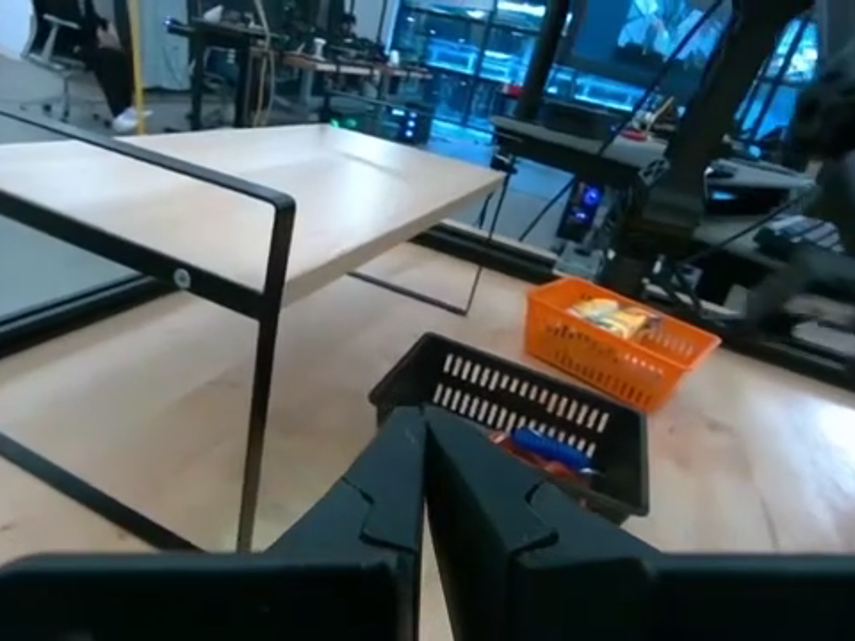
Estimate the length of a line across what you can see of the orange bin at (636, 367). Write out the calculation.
True span ~ 14.1 cm
Edges: (528, 308), (684, 375)
Apparent span = sqrt((684 - 528)**2 + (375 - 308)**2) = 170 px
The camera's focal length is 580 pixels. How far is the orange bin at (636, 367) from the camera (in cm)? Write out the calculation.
Depth = focal length * true span / apparent span = 580 * 14.1 / 170 = 48.1 cm
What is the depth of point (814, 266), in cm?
29.0
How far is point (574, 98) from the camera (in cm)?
115.4
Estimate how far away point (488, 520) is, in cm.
6.6
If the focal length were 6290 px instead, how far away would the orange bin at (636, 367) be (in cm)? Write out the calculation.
Depth = focal length * true span / apparent span = 6290 * 14.1 / 170 = 521.7 cm
